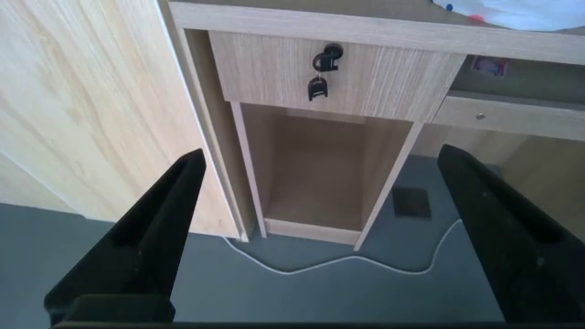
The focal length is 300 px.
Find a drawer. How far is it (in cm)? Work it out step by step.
Location: (390, 81)
Opposite edges: (216, 65), (448, 88)
Span in the image = sqrt((448 - 216)**2 + (88 - 65)**2) = 233 px
True span ~ 29.2 cm
Distance = focal length * true span / span in the image = 300 * 29.2 / 233 = 37.6 cm
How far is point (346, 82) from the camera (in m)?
0.379
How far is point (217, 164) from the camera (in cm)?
55.1
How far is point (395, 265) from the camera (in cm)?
89.1
